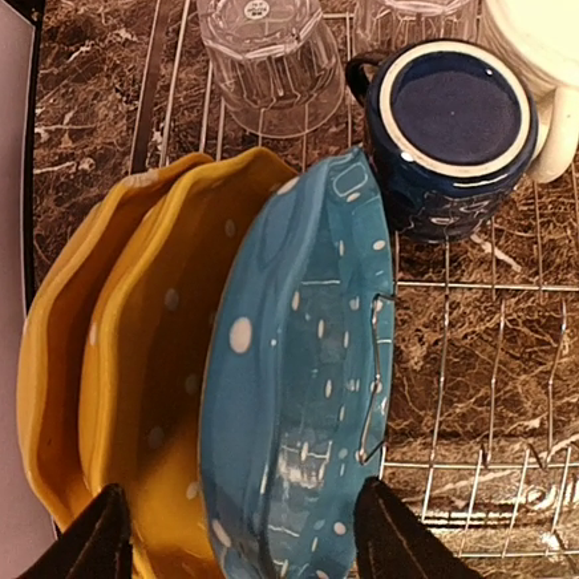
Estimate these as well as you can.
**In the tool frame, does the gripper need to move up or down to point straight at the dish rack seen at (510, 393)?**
Move down.

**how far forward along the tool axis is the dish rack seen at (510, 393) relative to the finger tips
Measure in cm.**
13.1 cm more.

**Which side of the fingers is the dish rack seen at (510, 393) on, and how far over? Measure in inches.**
About 6.9 in to the right, I think.

